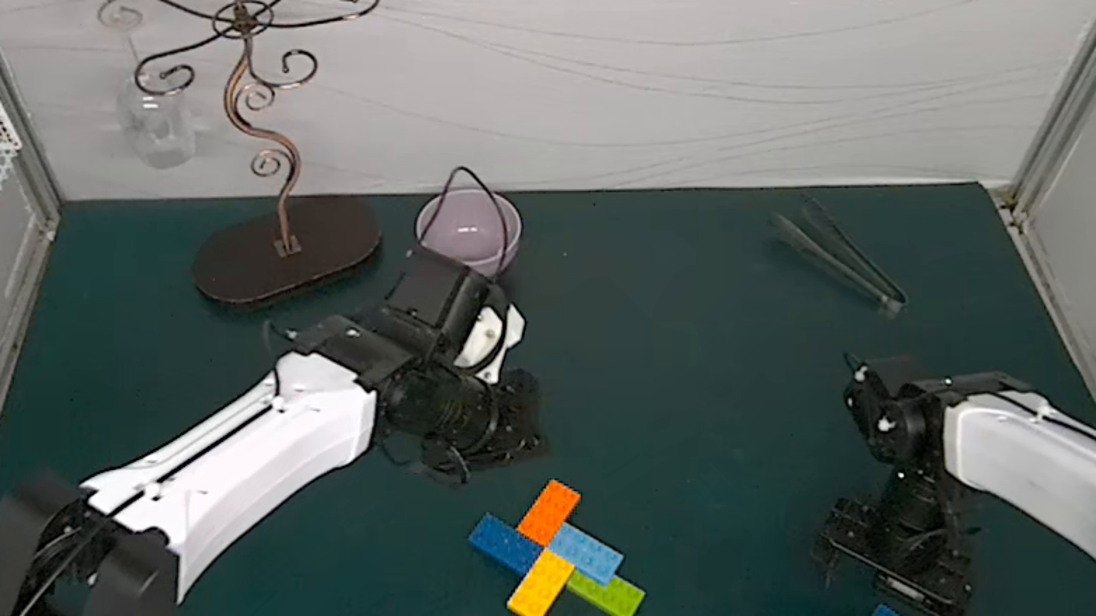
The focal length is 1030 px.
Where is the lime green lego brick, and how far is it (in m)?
(622, 601), 0.910 m
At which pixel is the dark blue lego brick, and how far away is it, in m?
(491, 535), 0.944 m
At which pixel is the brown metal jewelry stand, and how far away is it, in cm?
(251, 267), 114.3 cm
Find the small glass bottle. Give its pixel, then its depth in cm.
(160, 125), 99.6 cm
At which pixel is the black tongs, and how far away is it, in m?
(863, 275), 1.154 m
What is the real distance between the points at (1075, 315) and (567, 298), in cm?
59.0
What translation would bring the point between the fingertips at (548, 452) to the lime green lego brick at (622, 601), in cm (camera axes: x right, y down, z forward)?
6.8, 13.9, 4.6
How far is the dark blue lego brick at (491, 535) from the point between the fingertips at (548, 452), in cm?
12.8
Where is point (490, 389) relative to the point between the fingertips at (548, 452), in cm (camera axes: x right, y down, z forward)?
-4.8, -6.0, -7.1
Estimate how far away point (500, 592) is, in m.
0.91
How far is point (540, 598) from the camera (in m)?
0.90
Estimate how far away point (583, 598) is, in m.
0.92
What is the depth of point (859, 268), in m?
1.16
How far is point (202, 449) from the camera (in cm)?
53.8
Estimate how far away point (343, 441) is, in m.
0.61
